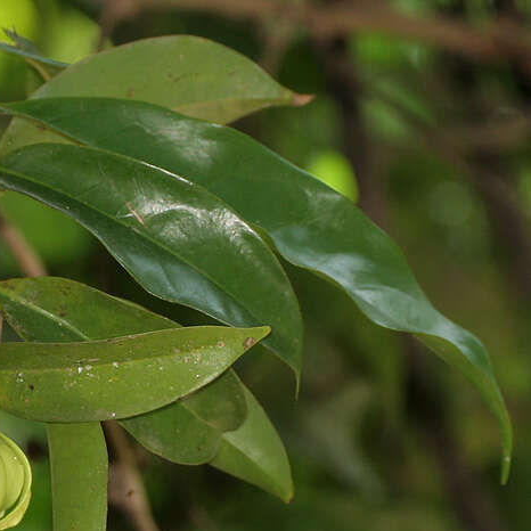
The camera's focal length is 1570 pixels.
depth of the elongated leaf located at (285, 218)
410 millimeters
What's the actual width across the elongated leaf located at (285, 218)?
39 millimeters
